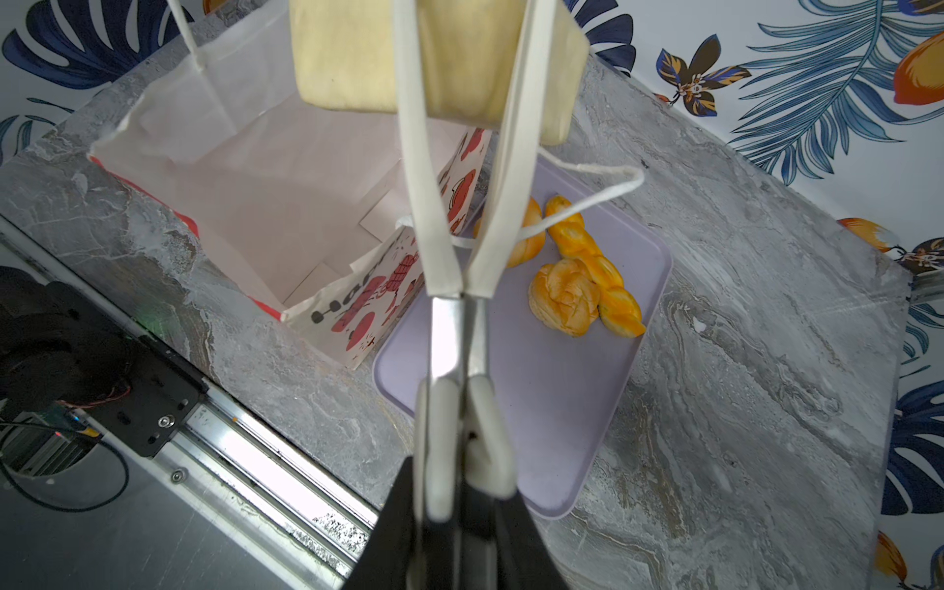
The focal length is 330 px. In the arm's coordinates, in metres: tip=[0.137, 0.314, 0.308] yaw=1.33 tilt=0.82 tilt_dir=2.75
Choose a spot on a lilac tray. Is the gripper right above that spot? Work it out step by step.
Lilac tray: at (558, 377)
Spot straight below the gripper: (475, 479)
Offset right in the image ≈ 0.171 m
Offset up in the image ≈ 0.061 m
Image right, in the arm's axes = (cos(yaw), sin(yaw)) = (cos(1.33), sin(1.33)) = (0.238, 0.971)
Image up, in the arm's axes = (-sin(yaw), cos(yaw)) = (-0.971, 0.238)
Move = offset right × image right + offset up × image up = 0.171 × (0.238, 0.971) + 0.061 × (-0.971, 0.238) = (-0.019, 0.181) m
Goal = tip + move = (0.137, 0.314) + (-0.019, 0.181) = (0.118, 0.495) m
Distance to move = √((-0.019)² + 0.181²) = 0.182 m
Lined up (within 0.02 m)? 0.182 ≥ 0.02, so no
